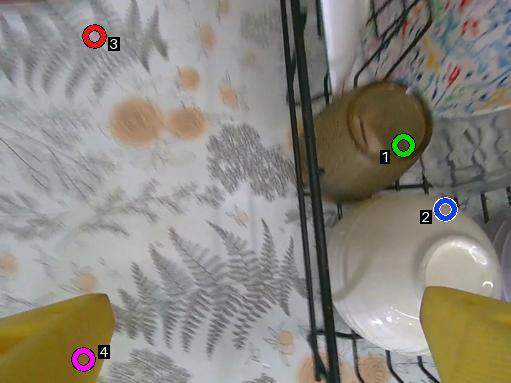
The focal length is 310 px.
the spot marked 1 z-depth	167mm
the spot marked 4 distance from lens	81mm
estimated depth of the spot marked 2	196mm
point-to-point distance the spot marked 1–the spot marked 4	166mm
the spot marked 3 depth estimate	259mm
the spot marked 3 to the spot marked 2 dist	301mm
